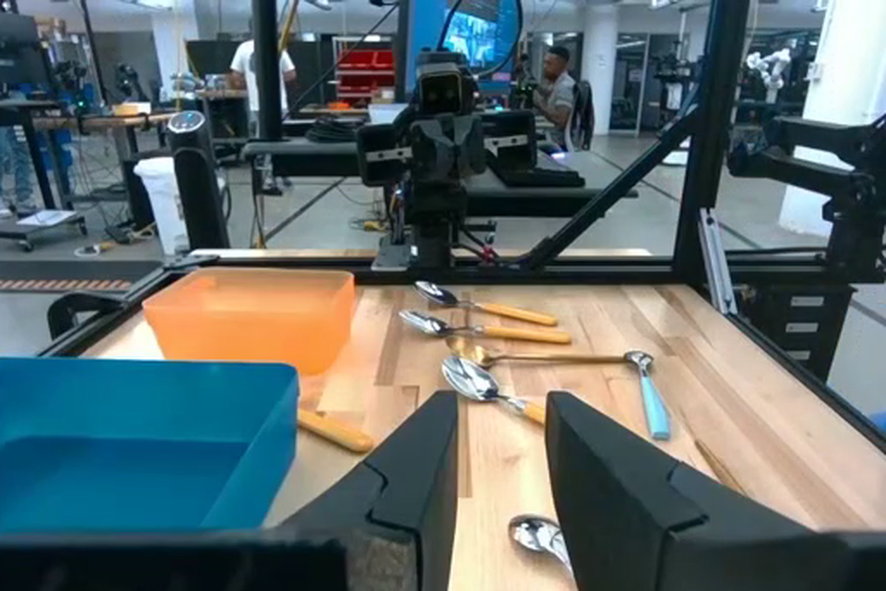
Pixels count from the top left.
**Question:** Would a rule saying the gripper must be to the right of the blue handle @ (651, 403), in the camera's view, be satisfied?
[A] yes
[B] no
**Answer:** B

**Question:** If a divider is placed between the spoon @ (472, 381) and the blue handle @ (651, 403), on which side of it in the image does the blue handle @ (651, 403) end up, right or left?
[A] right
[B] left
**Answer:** A

